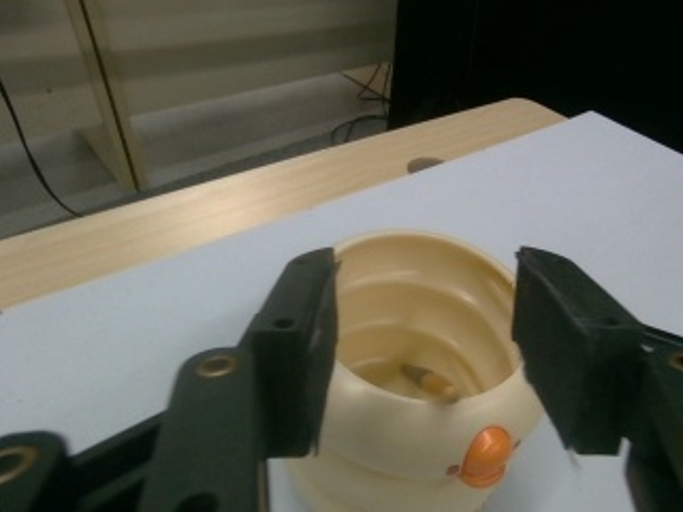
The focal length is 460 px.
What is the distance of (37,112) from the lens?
1180 mm

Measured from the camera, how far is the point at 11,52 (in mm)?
1088

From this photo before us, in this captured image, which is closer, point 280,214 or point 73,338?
point 73,338

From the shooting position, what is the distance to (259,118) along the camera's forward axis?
1710mm

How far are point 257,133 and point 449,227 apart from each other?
1.509 meters

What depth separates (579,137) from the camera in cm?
48.2

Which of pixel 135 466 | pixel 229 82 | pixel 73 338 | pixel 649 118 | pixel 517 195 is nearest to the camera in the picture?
pixel 135 466

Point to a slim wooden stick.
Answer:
[427, 380]

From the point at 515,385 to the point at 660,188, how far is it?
0.385 m

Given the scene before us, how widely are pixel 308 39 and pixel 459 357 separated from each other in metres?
1.502

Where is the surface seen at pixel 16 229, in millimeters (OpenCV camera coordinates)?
(-856, -70, 1299)

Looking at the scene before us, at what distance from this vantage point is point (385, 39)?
168.4cm

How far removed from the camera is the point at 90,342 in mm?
263

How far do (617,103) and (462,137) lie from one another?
2.444 feet

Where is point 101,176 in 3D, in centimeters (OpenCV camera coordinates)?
(-73.2, -24.6, 148.6)

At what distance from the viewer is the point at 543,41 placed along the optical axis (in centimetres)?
113.4

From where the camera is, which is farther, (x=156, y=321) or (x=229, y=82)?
(x=229, y=82)

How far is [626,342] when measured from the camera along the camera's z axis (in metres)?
0.065
